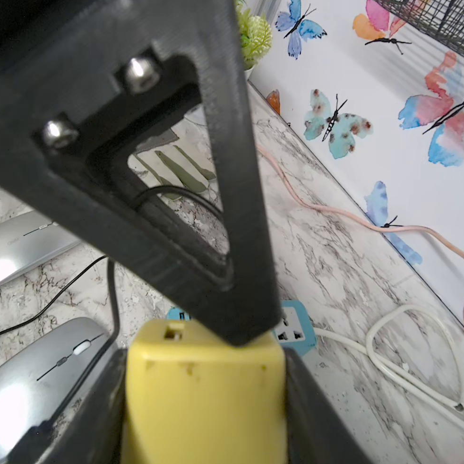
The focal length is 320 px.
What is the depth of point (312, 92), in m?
0.65
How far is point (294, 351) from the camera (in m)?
0.09
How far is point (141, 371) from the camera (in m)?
0.07
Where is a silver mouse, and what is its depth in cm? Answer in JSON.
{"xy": [25, 241], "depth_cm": 31.4}
